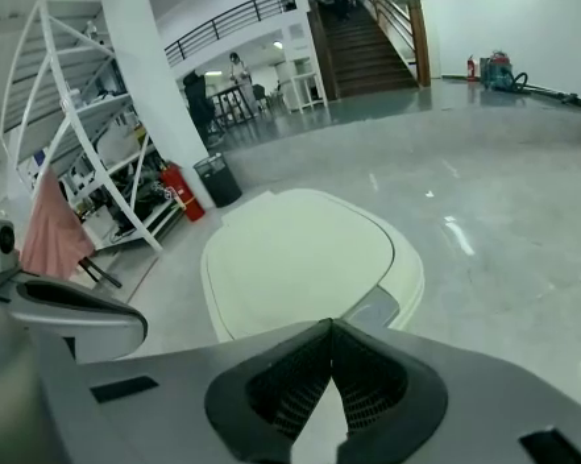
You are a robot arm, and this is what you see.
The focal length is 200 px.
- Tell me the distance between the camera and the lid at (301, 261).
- 20.1 centimetres
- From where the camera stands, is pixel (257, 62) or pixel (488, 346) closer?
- pixel (488, 346)
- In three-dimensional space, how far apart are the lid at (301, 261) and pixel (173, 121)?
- 149.7 centimetres
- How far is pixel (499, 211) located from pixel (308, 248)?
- 87.2 centimetres
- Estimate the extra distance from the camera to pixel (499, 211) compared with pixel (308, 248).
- 31.1 centimetres
